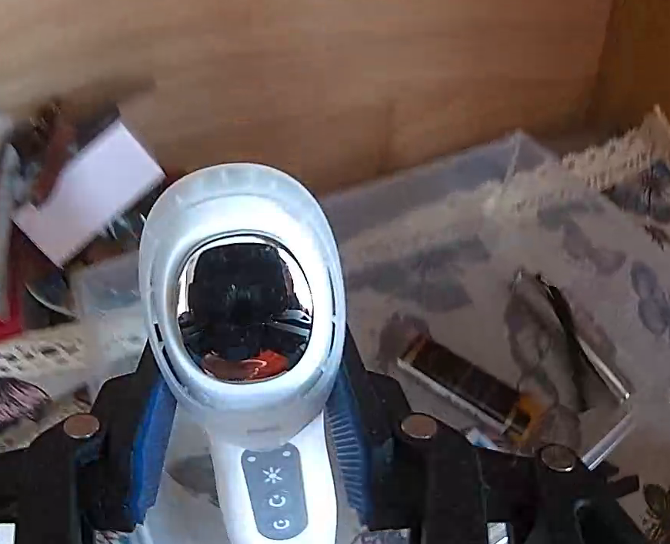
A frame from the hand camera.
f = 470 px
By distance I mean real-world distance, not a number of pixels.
the point at (486, 108) / the point at (305, 450) distance: 33.7 cm.
the point at (395, 476) camera range: 7.7 cm.
the point at (305, 450) depth value: 12.1 cm.
the point at (287, 479) depth from viewpoint: 11.7 cm.
the point at (137, 5) depth (from camera): 20.4 cm.
viewer distance to the point at (486, 108): 36.9 cm.
the point at (465, 313) z-depth: 26.5 cm.
the point at (271, 280) range from camera: 9.4 cm.
